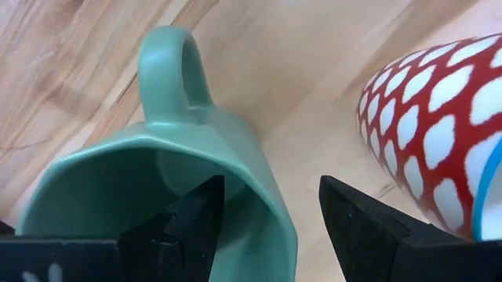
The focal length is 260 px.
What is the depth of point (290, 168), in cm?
17.7
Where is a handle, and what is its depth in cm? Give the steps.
Location: (173, 86)
Opposite edges: (160, 27), (181, 122)
Apparent size = √((181 - 160)² + (122 - 27)²) = 97 px
Real size ≈ 3.2 cm
Distance = focal length · real size / apparent size = 260 · 3.2 / 97 = 8.6 cm
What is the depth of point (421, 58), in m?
0.111
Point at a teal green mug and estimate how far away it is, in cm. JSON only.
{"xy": [115, 182], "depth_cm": 12.0}
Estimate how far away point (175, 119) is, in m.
0.082
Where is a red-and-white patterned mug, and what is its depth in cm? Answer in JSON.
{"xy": [429, 110], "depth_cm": 8.5}
